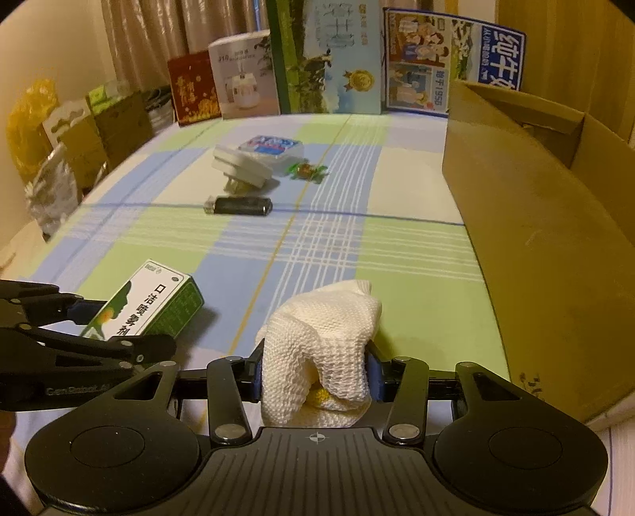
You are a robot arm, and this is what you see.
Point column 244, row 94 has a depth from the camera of 51.0 centimeters.
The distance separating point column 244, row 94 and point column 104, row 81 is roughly 166.5 centimeters.
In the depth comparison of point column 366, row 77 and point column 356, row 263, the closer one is point column 356, row 263.
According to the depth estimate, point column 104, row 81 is 123.0 centimeters from the camera.
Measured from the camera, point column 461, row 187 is 27.4 centimeters away.
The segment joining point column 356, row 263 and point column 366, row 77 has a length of 41.0 centimeters.
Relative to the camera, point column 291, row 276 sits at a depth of 24.7 centimeters.
